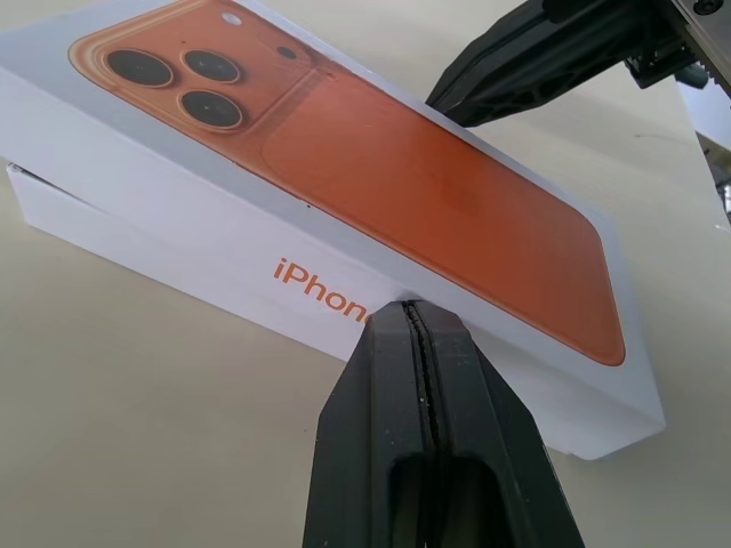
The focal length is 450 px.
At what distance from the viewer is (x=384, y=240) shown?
10.3 centimetres

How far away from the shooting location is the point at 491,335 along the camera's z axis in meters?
0.101

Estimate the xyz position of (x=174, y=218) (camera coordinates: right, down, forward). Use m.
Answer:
(-0.043, -0.013, 0.102)

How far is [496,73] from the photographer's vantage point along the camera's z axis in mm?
153

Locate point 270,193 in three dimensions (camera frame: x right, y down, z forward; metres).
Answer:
(-0.020, -0.018, 0.097)

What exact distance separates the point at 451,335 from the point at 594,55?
12.1 centimetres

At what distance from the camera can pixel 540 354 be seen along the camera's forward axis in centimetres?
10.4

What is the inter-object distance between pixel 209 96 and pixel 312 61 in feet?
0.160

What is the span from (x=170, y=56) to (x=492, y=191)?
100 mm

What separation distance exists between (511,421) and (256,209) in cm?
6.3

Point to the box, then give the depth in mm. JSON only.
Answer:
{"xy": [69, 211], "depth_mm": 114}

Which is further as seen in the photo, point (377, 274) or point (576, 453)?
point (576, 453)

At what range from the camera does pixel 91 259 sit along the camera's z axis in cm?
13.1

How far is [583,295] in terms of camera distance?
0.130 m

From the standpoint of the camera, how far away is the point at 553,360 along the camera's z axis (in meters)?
0.105

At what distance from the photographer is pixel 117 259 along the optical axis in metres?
0.127
